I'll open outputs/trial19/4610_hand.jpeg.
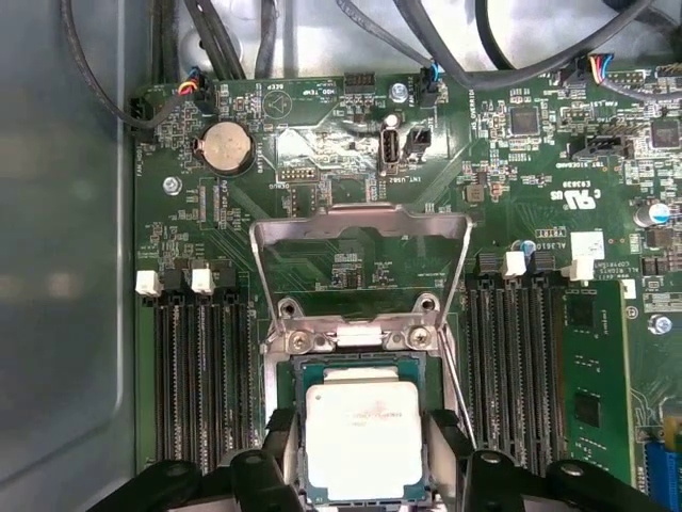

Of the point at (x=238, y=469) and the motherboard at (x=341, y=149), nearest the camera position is the point at (x=238, y=469).
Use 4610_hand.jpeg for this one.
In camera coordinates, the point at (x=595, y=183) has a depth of 0.172m.
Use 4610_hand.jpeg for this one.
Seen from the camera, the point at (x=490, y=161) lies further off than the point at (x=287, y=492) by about 0.084m.
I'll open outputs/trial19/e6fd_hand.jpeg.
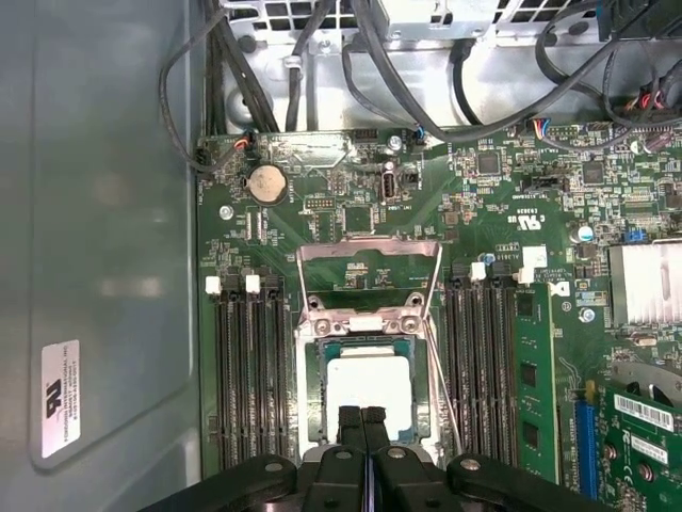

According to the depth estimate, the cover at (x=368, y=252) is 0.232m from the camera.
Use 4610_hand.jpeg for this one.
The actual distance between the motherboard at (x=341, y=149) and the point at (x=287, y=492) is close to 0.128m.
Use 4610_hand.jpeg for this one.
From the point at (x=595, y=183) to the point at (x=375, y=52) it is 0.110m.
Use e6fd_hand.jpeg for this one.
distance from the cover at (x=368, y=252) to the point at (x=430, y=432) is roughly 0.102m
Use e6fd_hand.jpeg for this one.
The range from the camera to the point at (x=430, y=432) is 0.224m.
